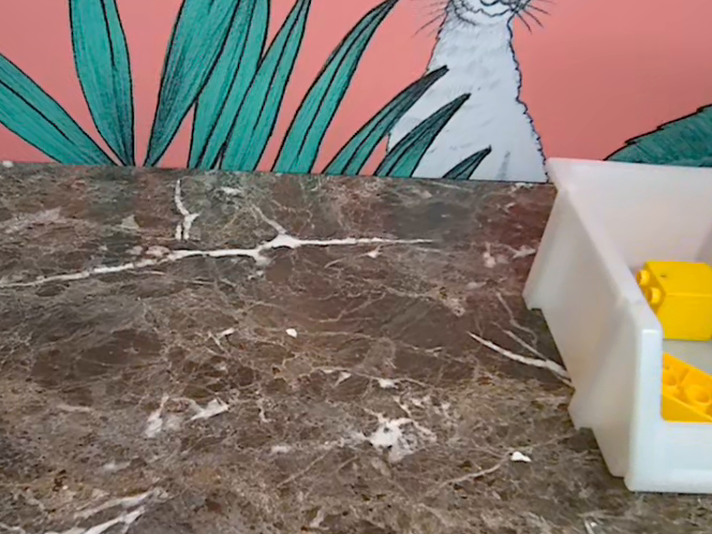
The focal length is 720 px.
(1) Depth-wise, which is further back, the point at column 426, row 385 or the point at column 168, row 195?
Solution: The point at column 168, row 195.
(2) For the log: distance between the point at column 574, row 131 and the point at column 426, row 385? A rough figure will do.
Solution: 30 cm.
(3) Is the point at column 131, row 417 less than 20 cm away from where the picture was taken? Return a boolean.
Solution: False
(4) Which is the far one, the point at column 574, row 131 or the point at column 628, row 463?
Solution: The point at column 574, row 131.
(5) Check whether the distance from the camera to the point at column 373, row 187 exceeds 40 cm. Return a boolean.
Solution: True
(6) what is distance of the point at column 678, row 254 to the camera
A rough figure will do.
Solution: 47 cm.
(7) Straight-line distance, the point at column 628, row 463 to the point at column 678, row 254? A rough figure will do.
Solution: 19 cm.
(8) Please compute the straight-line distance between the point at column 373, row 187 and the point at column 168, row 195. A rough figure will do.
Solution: 15 cm.
